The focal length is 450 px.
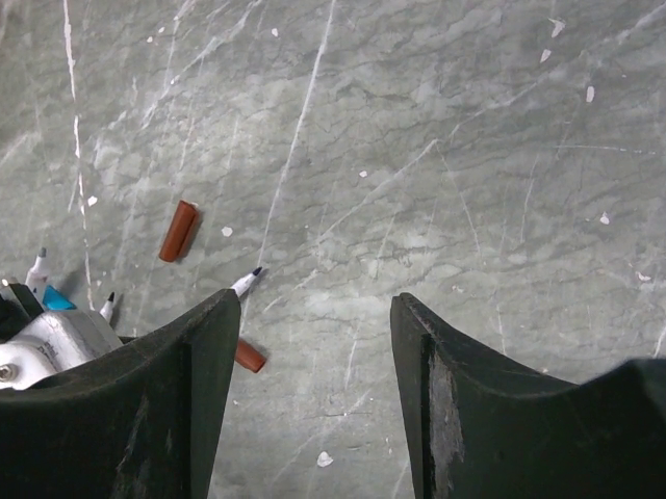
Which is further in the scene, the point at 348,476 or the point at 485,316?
the point at 348,476

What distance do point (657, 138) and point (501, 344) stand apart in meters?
0.135

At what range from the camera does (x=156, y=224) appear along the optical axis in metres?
0.314

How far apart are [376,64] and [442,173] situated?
77 mm

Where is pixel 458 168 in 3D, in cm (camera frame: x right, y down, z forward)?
(7.2, -4.6, 25.9)

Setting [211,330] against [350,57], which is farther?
[350,57]

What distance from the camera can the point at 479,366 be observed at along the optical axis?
0.270ft

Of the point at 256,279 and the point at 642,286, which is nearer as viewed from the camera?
the point at 642,286

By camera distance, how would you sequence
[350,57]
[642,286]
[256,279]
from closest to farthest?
[642,286]
[350,57]
[256,279]

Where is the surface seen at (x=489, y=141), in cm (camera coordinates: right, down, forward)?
(8.8, -6.1, 25.4)

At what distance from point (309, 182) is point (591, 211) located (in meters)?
0.160

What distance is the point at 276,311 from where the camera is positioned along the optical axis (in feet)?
0.959

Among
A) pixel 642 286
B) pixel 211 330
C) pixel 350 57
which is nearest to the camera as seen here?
pixel 211 330

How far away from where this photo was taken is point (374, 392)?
0.277 metres

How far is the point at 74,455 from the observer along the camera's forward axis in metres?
0.058

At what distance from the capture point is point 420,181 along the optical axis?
265 mm

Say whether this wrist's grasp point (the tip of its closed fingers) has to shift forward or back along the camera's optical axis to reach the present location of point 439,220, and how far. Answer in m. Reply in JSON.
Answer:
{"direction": "forward", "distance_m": 0.113}

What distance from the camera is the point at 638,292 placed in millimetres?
237

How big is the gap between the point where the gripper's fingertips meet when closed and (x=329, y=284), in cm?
13.3

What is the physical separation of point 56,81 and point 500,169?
321 millimetres

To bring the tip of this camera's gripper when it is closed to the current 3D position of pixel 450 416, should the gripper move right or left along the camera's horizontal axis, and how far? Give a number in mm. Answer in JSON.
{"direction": "right", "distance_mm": 26}

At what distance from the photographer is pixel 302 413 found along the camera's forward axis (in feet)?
0.951

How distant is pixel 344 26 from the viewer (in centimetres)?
27.3

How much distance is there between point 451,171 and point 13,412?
0.244 m

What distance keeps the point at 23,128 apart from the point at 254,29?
7.92 inches

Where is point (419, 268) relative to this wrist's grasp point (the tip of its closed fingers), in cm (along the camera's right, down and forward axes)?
(5.7, -0.7, 11.7)

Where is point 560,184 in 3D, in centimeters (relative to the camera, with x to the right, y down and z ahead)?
(12.4, -3.5, 24.5)
